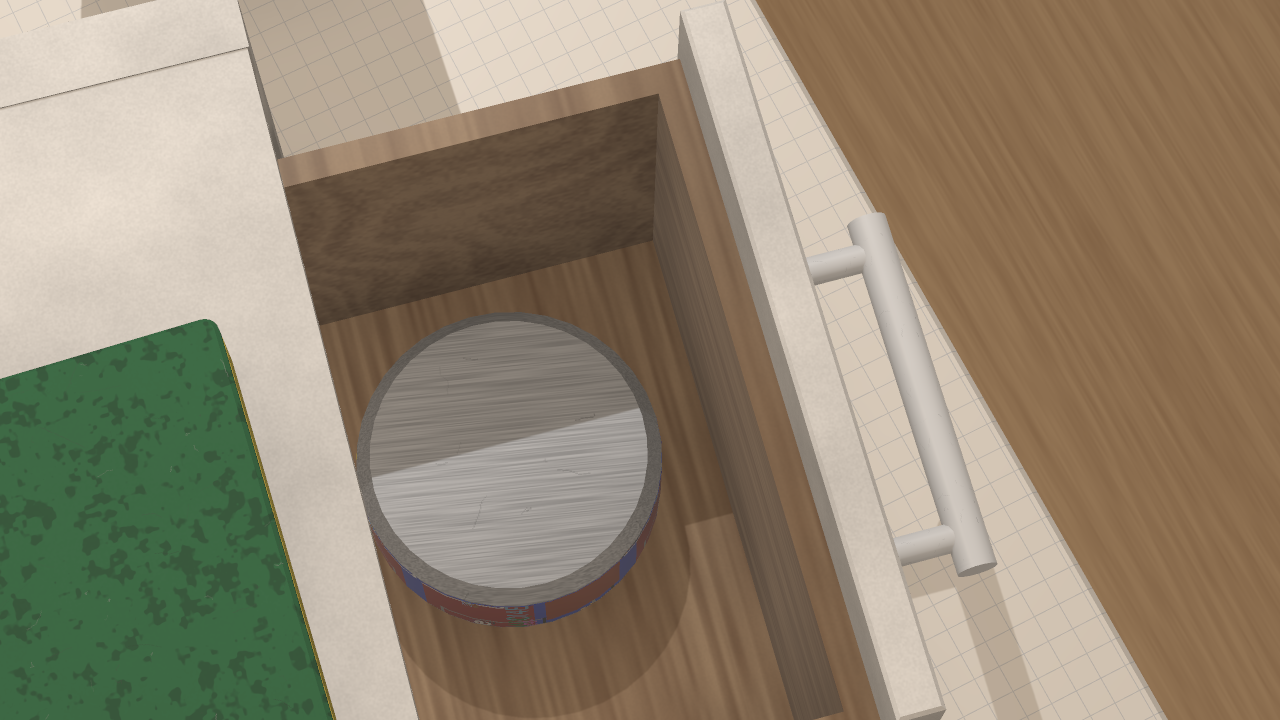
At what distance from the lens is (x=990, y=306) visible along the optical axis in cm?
176.4

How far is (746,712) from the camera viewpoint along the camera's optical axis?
80.8cm

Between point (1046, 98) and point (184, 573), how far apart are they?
124.7cm

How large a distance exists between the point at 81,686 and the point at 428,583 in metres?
0.176

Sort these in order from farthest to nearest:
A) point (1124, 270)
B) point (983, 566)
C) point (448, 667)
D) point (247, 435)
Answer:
point (1124, 270)
point (448, 667)
point (983, 566)
point (247, 435)

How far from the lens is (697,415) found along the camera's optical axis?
83.4 centimetres

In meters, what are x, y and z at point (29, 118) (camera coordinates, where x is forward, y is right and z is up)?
(0.692, -0.147, 0.058)

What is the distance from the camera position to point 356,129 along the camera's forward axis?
2.898ft

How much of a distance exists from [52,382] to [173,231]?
0.187ft

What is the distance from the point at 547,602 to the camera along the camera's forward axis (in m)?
0.787

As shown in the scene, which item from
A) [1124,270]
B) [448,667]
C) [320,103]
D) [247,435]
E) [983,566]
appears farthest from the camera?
[1124,270]

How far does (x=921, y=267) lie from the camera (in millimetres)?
1772

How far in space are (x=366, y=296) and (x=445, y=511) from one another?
3.02 inches

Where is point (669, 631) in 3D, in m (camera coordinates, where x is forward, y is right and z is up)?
(0.815, 0.008, -0.077)

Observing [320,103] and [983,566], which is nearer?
[983,566]

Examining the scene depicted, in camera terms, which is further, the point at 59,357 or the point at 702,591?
the point at 702,591

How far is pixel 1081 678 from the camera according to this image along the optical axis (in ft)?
2.733

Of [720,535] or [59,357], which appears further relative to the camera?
[720,535]

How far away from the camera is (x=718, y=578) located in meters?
0.820

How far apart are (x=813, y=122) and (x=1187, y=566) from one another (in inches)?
35.27

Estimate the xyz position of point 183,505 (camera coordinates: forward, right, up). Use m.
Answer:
(0.635, -0.101, -0.032)

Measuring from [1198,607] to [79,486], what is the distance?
46.09 inches

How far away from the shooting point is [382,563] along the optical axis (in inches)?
32.28
